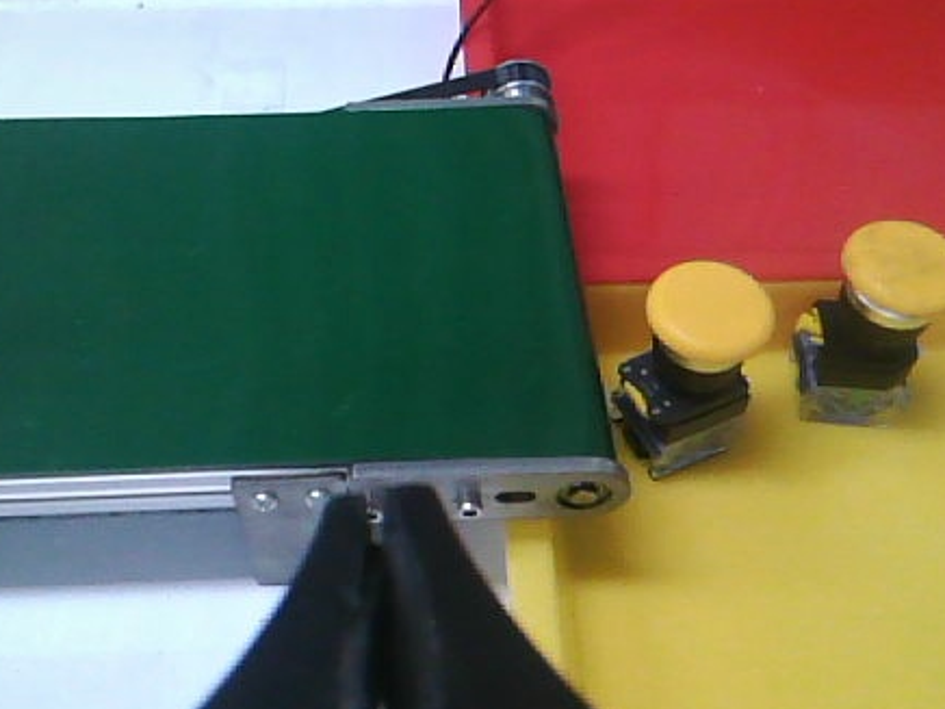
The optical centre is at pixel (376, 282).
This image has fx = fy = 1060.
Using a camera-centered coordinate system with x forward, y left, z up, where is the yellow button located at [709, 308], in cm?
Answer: [32.6, -10.2, -0.8]
